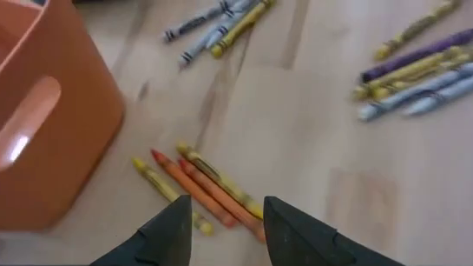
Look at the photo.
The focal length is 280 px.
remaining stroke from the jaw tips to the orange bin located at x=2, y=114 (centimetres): 4.6
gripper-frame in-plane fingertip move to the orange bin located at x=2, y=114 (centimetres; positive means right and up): -11.4, 2.8
